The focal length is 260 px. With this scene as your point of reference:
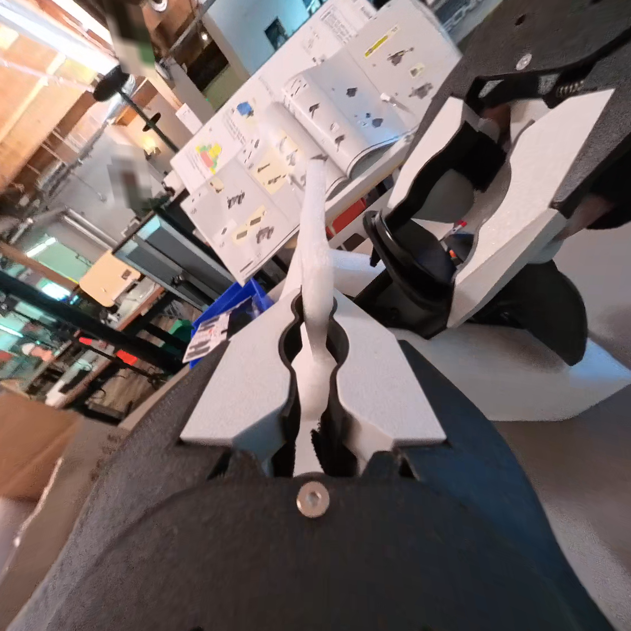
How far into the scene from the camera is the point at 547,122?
0.349ft

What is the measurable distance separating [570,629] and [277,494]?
4.6cm

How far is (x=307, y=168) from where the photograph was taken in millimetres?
153

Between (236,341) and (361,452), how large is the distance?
0.054 metres

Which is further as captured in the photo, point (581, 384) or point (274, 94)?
point (274, 94)

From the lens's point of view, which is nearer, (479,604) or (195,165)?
(479,604)

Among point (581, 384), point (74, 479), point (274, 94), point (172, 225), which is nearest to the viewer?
point (74, 479)

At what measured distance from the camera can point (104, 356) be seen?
189.5 cm

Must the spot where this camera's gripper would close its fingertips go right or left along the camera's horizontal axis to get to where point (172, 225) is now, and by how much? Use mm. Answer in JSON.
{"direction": "left", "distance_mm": 355}

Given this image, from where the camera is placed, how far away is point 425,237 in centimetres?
15.5

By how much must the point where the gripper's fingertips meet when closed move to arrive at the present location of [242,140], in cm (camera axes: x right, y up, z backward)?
(-13.5, 30.5, -33.5)

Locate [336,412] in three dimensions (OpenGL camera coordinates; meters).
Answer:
(0.006, -0.027, -0.075)

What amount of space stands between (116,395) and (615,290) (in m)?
4.500

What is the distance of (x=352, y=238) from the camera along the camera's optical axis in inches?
26.93

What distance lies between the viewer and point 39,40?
259.3 centimetres

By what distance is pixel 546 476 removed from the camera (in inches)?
9.37

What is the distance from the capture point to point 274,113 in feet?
1.476

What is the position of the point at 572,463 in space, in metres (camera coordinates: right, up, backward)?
(0.226, -0.130, -0.233)

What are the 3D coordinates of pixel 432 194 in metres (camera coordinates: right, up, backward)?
(0.076, 0.079, -0.172)

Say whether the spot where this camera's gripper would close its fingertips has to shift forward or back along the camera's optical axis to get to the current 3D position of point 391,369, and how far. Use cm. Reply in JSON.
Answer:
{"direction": "back", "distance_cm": 6.9}

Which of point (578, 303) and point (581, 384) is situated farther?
point (581, 384)

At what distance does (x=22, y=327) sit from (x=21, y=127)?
3.527 m

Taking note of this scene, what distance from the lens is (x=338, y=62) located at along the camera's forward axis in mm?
439

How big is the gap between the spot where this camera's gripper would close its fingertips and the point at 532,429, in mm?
272

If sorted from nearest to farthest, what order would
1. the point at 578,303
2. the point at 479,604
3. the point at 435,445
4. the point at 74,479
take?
the point at 479,604 → the point at 435,445 → the point at 578,303 → the point at 74,479

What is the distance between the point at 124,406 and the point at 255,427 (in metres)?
3.922
